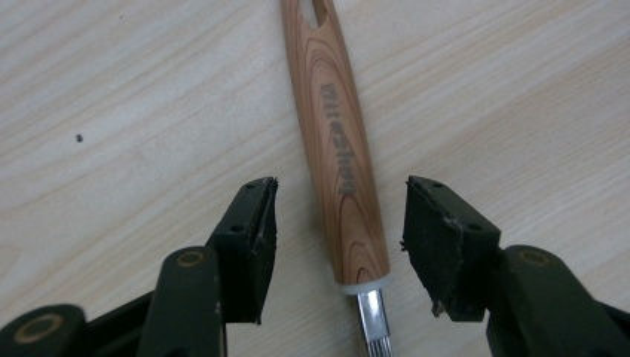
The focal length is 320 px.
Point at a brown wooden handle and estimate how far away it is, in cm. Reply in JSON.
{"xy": [324, 89], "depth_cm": 11.6}
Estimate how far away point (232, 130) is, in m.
0.128
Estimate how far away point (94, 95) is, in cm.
12.4
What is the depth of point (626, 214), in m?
0.137
